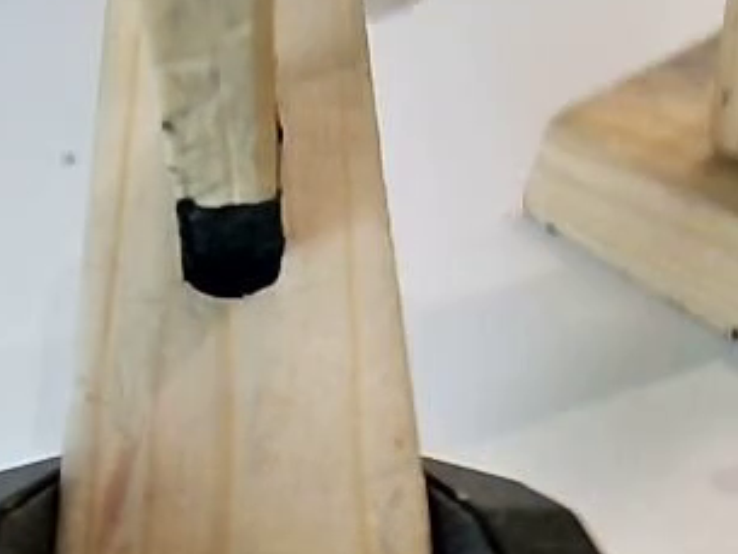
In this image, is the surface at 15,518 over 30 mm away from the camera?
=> Yes
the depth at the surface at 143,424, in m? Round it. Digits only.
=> 0.08
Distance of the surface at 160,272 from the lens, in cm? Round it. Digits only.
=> 9
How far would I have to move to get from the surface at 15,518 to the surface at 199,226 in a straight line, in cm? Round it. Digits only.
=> 4
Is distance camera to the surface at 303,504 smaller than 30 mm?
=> No
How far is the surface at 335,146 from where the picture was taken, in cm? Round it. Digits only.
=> 10
